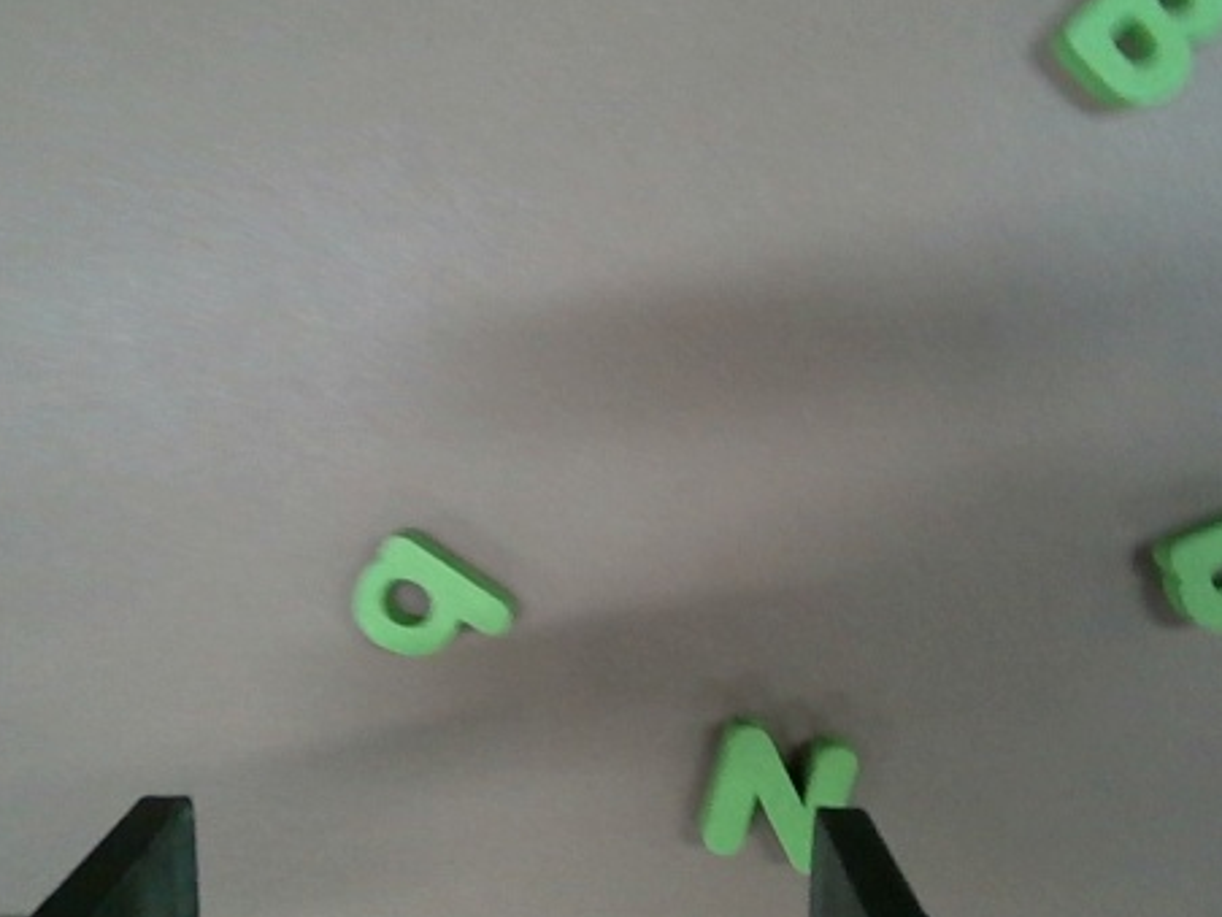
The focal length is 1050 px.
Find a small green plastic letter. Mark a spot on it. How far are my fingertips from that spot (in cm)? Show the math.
Where the fingertips would meet: pixel (505, 857), depth ≈ 16.4 cm
Small green plastic letter: pixel (469, 599), depth ≈ 23.2 cm
Ahead = object depth - fingertip depth = 23.2 - 16.4 = 6.8 cm
Right of the fingertips ≈ -1.2 cm
Down from the fingertips ≈ -3.2 cm
Total distance = √(ahead² + right² + down²) = √(6.8² + (-1.2)² + (-3.2)²) = 7.6 cm
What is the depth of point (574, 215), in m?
0.227
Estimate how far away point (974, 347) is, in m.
0.230
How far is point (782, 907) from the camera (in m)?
0.249
